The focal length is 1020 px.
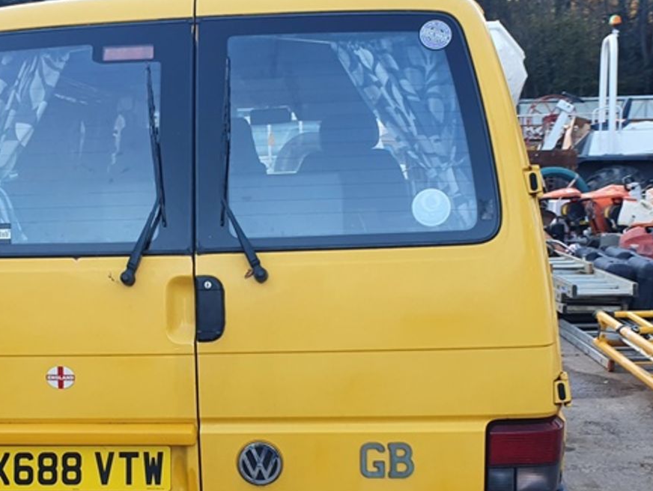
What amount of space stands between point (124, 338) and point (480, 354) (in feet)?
3.17

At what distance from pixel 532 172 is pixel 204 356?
1.06 m

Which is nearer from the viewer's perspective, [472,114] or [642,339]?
[472,114]

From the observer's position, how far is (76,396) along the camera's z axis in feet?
9.15

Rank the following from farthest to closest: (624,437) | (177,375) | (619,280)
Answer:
(619,280) > (624,437) > (177,375)

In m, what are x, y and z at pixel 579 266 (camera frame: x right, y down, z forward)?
(2.36, 0.22, 10.02)

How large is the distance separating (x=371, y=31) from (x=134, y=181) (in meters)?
0.80

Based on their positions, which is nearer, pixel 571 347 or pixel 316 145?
pixel 316 145

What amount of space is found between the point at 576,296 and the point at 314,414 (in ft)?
21.6

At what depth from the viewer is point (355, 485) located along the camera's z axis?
282 centimetres

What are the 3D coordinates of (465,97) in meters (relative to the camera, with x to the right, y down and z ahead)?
(0.39, -0.41, 3.02)

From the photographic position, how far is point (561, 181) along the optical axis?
720 inches

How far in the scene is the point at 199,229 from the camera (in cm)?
287

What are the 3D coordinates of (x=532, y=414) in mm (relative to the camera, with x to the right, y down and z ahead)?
(554, 462, 2830)

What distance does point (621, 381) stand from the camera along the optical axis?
7.95 meters

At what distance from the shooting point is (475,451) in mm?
2832

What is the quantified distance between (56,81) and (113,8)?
0.89 ft

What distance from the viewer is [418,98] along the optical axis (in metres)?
3.03

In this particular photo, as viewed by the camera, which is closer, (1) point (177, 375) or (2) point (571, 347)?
(1) point (177, 375)

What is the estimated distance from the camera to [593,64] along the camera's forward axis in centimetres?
4043

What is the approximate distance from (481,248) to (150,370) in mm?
960

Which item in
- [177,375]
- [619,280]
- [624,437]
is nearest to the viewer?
[177,375]

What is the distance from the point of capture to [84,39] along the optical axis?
9.95 feet
